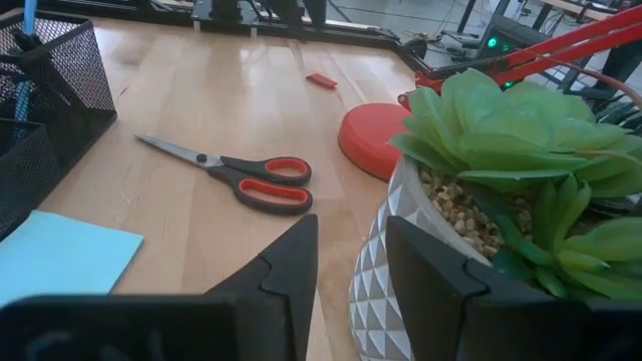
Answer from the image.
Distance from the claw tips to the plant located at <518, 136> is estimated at 7.0 centimetres.
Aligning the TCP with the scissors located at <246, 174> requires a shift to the left.
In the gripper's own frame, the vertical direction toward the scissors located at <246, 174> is down.
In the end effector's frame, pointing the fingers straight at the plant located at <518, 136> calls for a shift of 6.1 centimetres right and 3.0 centimetres up.
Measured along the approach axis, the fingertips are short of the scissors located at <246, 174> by 19.0 centimetres.
